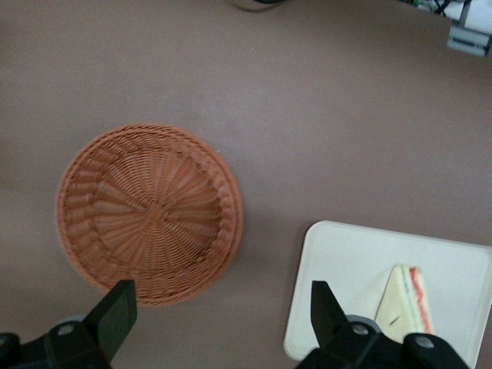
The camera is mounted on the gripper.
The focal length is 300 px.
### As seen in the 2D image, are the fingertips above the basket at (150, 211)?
no

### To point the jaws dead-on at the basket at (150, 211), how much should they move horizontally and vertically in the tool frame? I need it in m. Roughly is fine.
left by 0.15 m; down by 0.04 m

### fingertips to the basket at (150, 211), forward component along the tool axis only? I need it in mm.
around 346 mm

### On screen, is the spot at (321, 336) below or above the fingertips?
below

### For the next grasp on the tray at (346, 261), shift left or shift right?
right

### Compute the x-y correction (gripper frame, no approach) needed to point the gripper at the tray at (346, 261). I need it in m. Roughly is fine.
right by 0.20 m; down by 0.15 m

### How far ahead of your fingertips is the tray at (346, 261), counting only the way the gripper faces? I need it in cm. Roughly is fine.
around 37 cm

